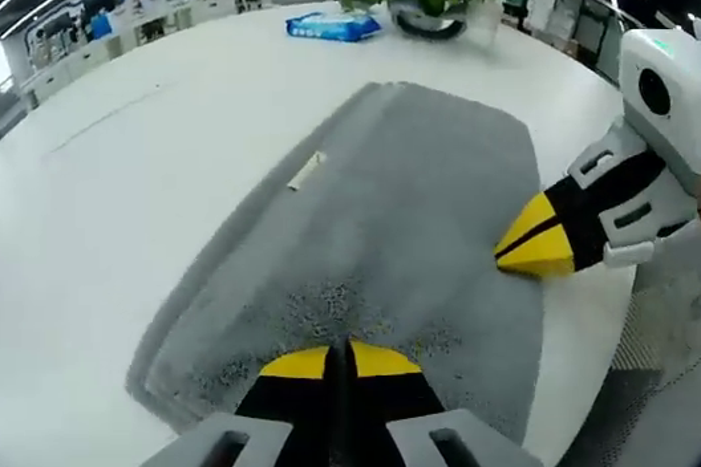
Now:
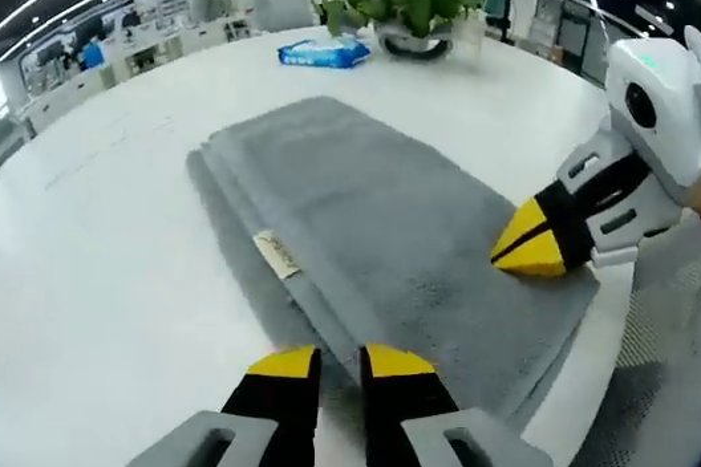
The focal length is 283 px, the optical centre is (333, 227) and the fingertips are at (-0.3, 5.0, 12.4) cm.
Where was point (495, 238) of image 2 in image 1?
[502, 232]
